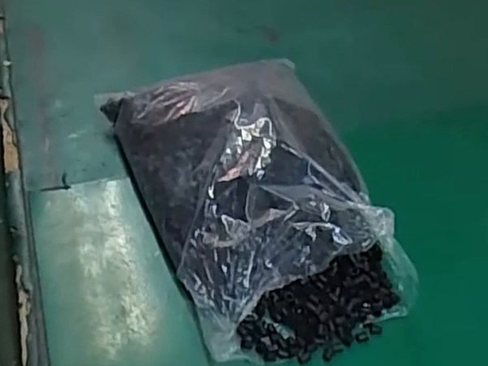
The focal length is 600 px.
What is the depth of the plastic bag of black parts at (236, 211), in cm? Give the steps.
Opposite edges: (200, 72), (331, 358)
True size ≈ 26.9 cm
Apparent size = √((331 − 200)² + (358 − 72)²) = 315 px
Depth = focal length × true size ÷ apparent size = 600 × 26.9 ÷ 315 = 51.2 cm
